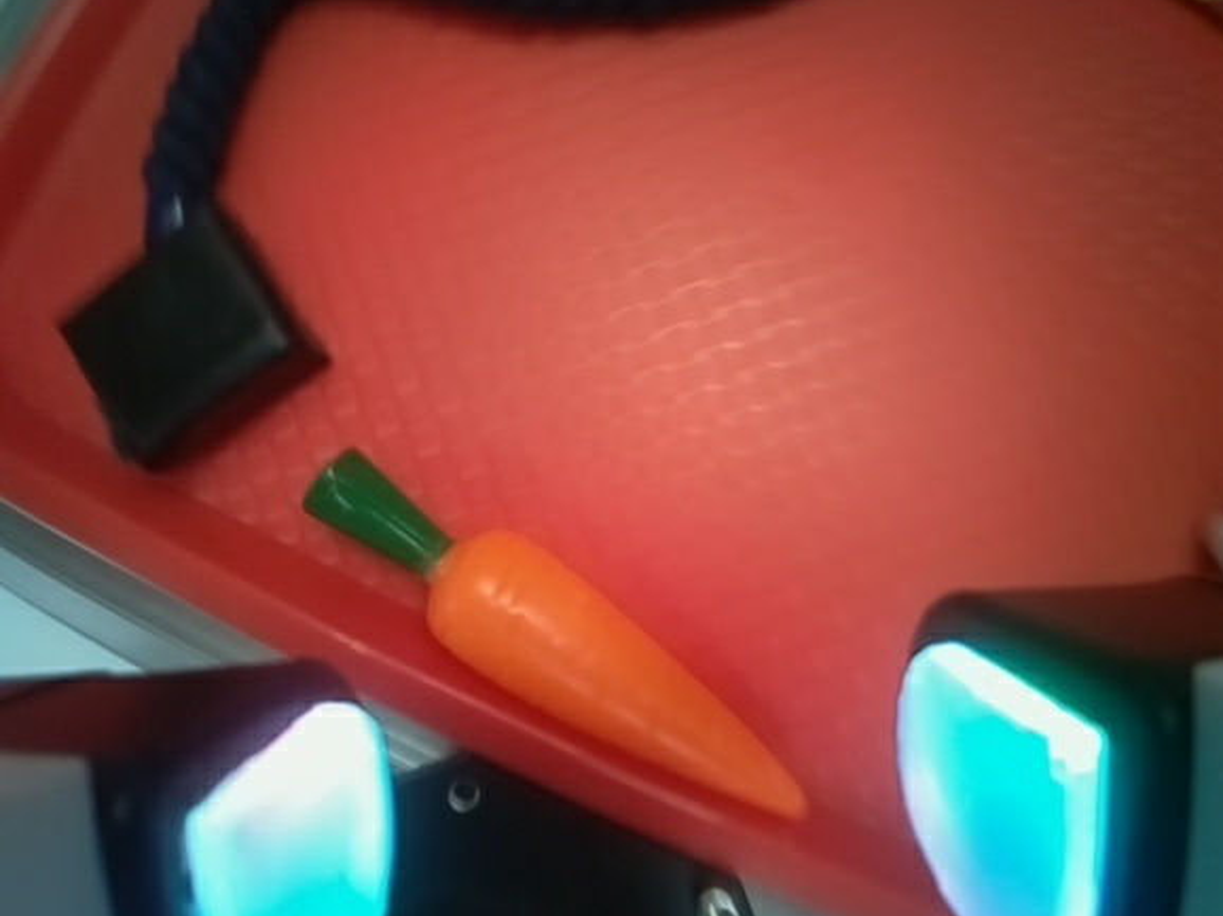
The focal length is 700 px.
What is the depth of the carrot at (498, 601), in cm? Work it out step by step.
True span ≈ 12.3 cm
Edge pixels: (320, 477), (802, 815)
Span in pixels = sqrt((802 - 320)^2 + (815 - 477)^2) = 589 px
Depth = focal length * true span / span in pixels = 700 * 12.3 / 589 = 14.6 cm
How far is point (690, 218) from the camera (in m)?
0.16
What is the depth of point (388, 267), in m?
0.16
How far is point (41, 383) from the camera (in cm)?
15.5
